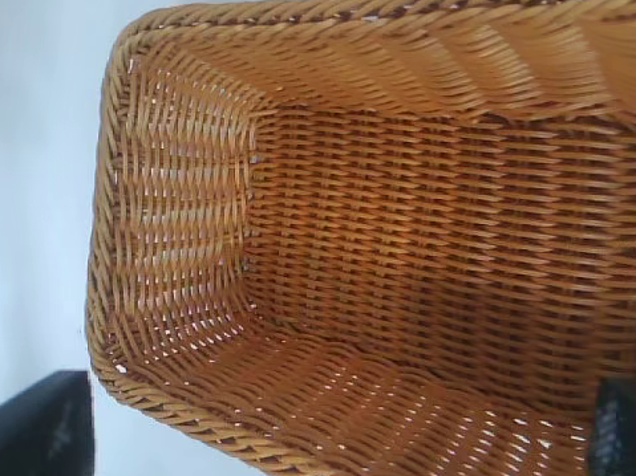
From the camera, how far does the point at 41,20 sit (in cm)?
52.2

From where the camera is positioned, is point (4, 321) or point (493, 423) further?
point (4, 321)

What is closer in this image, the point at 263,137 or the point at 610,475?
the point at 610,475

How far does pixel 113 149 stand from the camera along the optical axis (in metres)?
0.34

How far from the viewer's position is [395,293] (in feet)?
1.06

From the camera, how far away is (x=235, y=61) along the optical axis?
324 mm

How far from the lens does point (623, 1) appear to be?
0.599 feet

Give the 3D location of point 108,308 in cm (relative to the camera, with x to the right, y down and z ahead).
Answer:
(-10.5, 3.5, 34.7)

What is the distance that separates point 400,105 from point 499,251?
80 mm

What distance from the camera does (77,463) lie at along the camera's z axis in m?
0.12

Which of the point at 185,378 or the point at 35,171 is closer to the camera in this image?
the point at 185,378

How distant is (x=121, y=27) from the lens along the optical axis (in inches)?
18.23

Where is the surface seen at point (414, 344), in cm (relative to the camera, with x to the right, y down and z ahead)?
(4.5, 5.0, 31.7)

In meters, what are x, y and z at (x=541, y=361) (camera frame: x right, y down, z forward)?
(0.092, 0.051, 0.279)

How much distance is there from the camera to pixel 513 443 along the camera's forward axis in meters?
0.27

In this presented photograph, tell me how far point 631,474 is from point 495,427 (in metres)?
0.18

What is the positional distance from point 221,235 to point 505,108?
0.17 m

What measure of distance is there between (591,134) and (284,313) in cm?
18.0

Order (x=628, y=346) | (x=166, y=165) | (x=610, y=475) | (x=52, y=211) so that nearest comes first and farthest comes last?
(x=610, y=475) < (x=628, y=346) < (x=166, y=165) < (x=52, y=211)

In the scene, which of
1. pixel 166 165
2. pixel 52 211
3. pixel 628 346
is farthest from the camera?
pixel 52 211

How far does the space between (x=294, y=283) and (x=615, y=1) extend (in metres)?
0.22

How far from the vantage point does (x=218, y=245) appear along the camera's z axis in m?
0.38
